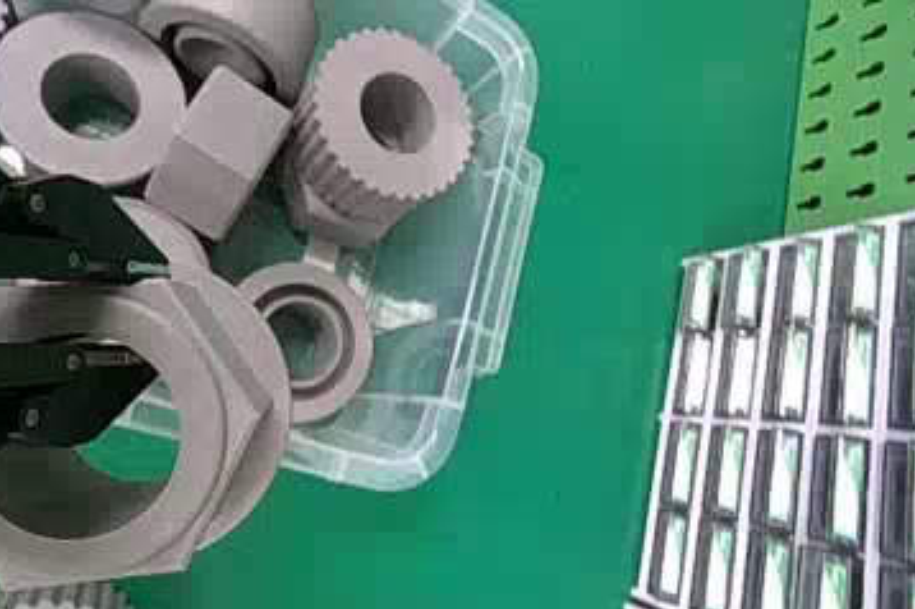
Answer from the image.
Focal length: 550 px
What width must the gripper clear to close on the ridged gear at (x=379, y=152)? About 10.5 cm across.
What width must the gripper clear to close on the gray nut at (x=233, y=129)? About 4.7 cm across.
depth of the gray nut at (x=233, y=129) Maybe 29.9 cm.
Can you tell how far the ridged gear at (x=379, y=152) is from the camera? That's 31.9 cm.
